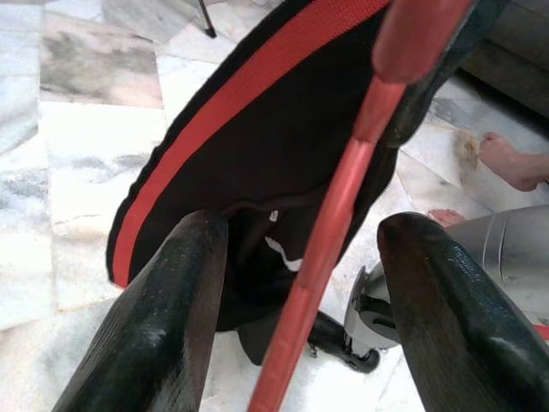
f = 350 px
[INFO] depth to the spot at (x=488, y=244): 32 cm.
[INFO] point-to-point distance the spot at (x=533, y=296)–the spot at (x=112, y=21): 132 cm.
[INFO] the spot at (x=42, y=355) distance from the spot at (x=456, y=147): 131 cm.
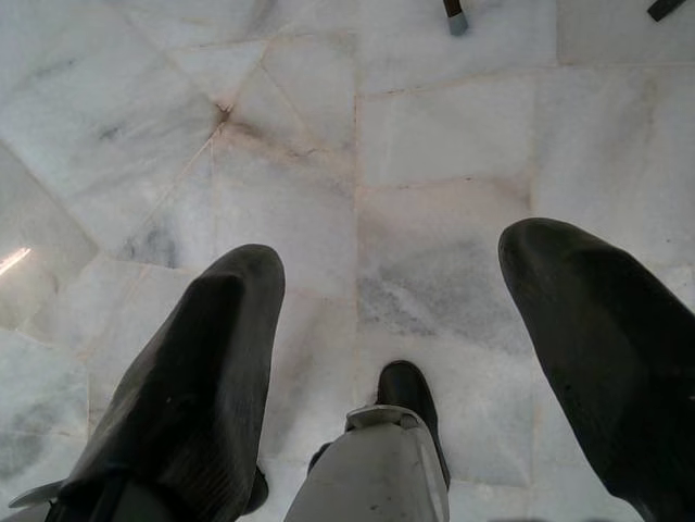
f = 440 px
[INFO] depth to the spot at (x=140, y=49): 77 cm.
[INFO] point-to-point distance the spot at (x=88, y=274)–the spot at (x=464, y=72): 71 cm.
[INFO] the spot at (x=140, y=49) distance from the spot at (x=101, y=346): 52 cm.
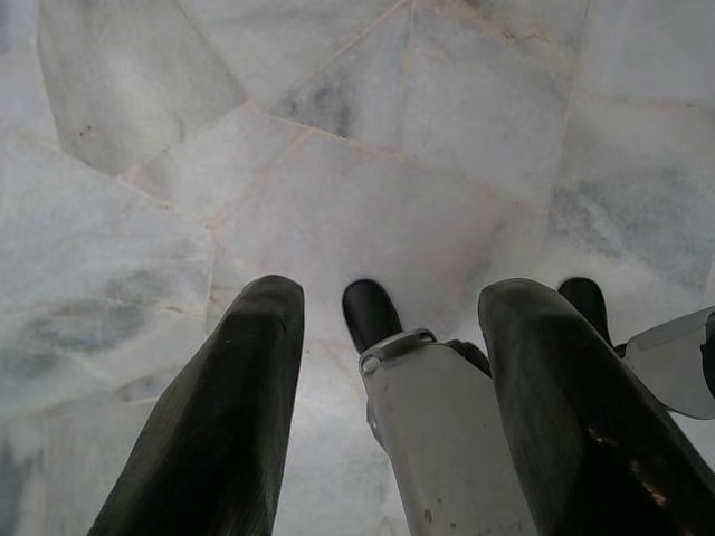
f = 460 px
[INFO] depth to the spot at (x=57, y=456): 69 cm.
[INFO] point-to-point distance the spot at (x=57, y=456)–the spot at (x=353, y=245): 55 cm.
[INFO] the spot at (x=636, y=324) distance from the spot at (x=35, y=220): 90 cm.
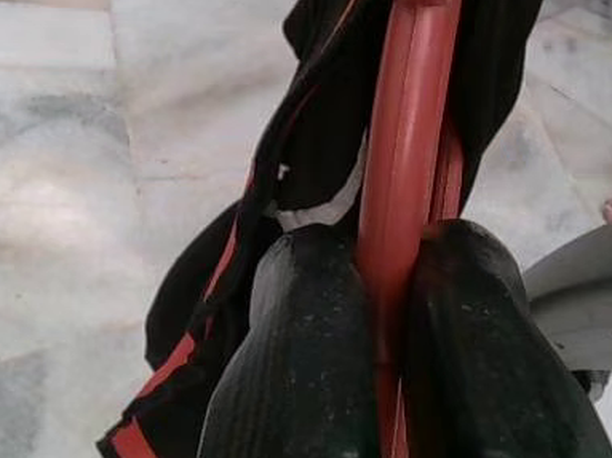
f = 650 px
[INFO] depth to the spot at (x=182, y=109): 96 cm.
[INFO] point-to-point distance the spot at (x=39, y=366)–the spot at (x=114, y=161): 29 cm.
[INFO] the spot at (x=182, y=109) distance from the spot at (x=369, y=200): 91 cm.
